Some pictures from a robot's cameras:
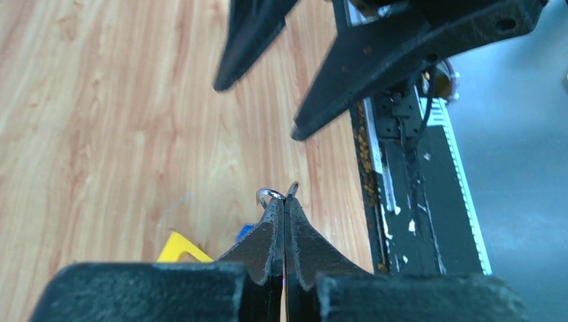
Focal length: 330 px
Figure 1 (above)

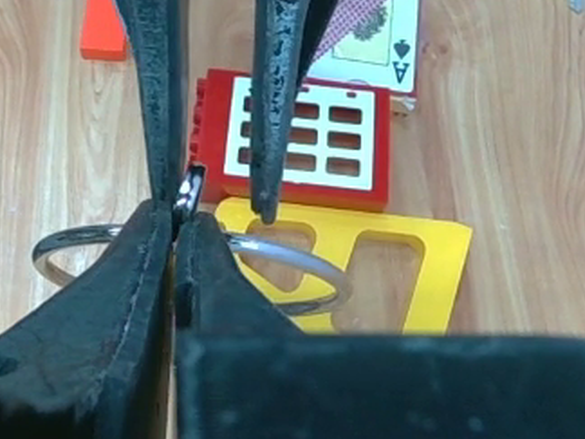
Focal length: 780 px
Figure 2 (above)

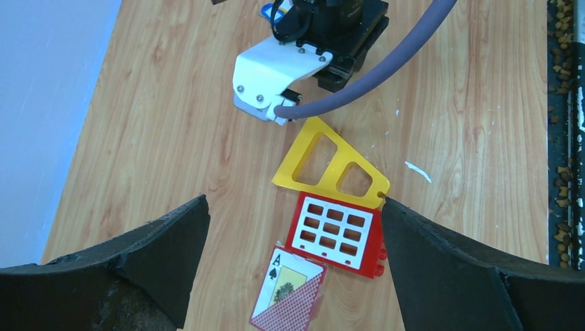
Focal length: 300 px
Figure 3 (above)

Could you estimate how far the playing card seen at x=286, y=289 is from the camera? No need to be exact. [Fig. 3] approximately 31 cm
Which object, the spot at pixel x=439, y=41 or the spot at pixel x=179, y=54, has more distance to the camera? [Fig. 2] the spot at pixel x=439, y=41
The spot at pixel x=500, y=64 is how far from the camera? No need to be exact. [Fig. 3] approximately 31 cm
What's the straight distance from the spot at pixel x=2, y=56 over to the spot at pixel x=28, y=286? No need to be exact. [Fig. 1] approximately 34 cm
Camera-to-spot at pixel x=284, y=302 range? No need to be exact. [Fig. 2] approximately 38 cm
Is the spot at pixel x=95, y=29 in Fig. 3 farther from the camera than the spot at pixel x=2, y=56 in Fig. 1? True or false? true
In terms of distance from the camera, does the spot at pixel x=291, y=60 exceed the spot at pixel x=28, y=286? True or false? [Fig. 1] true
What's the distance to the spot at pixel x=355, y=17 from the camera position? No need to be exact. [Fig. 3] approximately 24 cm
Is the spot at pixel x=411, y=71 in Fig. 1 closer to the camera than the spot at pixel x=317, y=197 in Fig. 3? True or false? true
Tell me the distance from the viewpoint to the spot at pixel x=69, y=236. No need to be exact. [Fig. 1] approximately 38 cm
